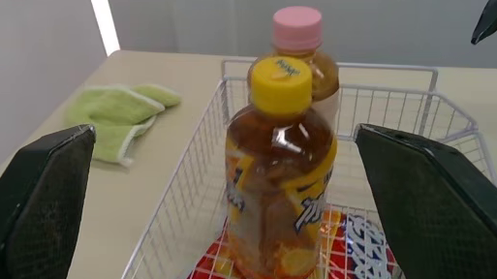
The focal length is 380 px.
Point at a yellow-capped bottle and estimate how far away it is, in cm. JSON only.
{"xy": [281, 144], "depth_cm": 19.4}
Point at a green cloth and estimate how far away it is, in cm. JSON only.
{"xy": [121, 112], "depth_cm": 61.0}
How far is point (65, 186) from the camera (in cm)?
7.7
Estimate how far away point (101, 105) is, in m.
0.616
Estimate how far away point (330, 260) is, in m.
0.287
